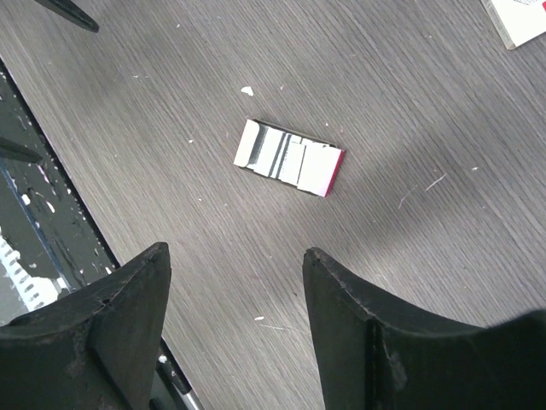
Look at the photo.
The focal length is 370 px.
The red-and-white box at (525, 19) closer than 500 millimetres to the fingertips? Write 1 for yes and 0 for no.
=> 1
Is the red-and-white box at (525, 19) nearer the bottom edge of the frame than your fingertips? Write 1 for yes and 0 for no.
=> 0
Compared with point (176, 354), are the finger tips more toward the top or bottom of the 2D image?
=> top
